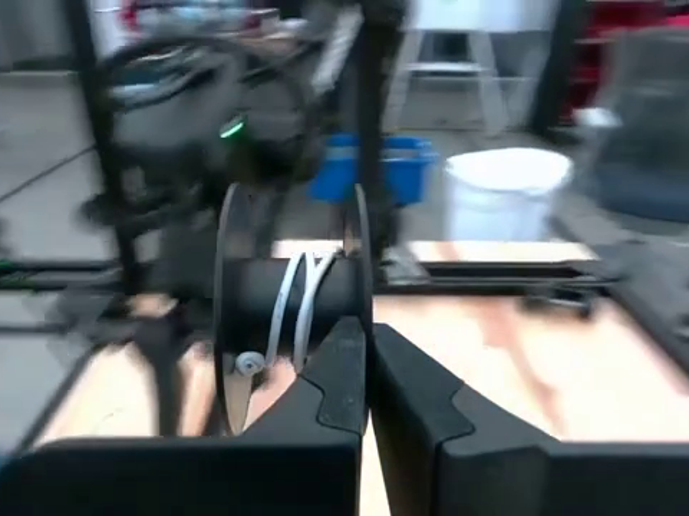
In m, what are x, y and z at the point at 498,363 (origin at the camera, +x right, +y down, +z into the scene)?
(0.189, 0.130, 0.580)

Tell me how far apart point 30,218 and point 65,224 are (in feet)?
0.860

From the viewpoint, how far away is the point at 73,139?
395.4cm

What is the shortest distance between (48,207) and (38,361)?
150.3 centimetres

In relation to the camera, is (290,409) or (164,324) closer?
(290,409)

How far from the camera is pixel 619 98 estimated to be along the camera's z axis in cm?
206.4

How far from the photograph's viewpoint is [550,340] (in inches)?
24.55

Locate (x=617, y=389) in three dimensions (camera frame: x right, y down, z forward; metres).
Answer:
(0.315, 0.151, 0.548)

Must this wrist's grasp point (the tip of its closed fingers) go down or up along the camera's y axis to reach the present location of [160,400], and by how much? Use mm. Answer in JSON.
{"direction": "down", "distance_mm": 61}

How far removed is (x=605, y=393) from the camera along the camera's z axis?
0.540m

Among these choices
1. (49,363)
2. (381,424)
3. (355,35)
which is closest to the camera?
(381,424)

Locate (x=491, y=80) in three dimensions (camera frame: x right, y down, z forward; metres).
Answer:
(1.425, -1.728, 4.592)

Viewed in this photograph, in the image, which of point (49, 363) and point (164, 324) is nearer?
point (164, 324)

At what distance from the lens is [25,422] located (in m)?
1.383

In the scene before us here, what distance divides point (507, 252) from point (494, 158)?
1081 mm

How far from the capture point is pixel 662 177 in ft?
6.527

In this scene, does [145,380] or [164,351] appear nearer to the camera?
[164,351]

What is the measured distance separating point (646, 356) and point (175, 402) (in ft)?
1.929

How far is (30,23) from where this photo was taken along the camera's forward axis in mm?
5100

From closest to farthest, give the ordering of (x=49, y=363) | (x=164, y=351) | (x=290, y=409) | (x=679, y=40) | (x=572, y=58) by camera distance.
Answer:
(x=290, y=409) < (x=164, y=351) < (x=49, y=363) < (x=679, y=40) < (x=572, y=58)

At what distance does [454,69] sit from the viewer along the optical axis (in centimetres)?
473.9

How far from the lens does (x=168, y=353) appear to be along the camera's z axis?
0.257 m

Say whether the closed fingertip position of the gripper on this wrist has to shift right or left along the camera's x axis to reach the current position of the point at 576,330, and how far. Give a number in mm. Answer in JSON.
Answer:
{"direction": "right", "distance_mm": 309}

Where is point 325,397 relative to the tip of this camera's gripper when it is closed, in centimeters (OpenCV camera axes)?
(-0.8, 0.2, -4.2)

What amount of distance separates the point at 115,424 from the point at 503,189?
4.914 feet

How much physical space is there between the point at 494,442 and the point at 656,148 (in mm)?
2444

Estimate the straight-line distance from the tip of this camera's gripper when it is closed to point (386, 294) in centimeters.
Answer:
60.2
